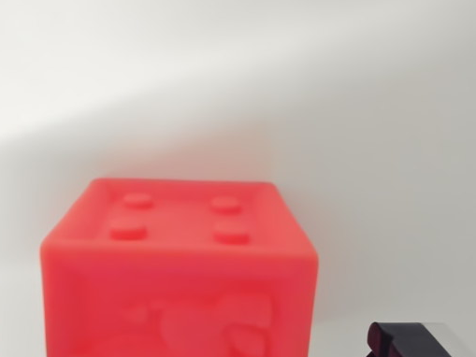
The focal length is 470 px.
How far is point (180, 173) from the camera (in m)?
0.14
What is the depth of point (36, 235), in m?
0.14
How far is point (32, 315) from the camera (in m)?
0.15
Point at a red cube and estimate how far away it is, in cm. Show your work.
Location: (180, 283)
Opposite edges: (45, 304), (312, 304)
Size in pixels = 312 − 45 = 267 px
Physical size ≈ 5.4 cm
Distance from the camera = focal length × physical size ÷ size in pixels = 470 × 5.4 ÷ 267 = 9.5 cm
